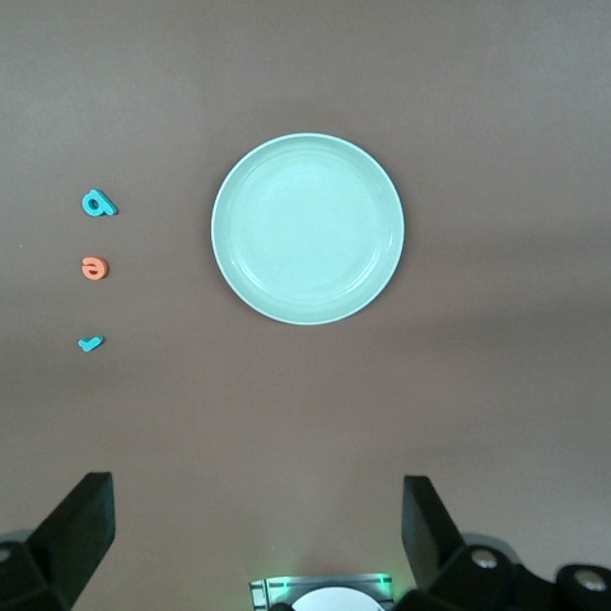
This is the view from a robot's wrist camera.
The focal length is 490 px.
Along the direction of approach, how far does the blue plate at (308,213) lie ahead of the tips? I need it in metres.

0.376 metres ahead.

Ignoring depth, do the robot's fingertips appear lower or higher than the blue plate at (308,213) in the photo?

In the photo, the robot's fingertips appear lower than the blue plate at (308,213).

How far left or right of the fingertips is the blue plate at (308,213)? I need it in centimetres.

2.8 centimetres to the right, roughly.

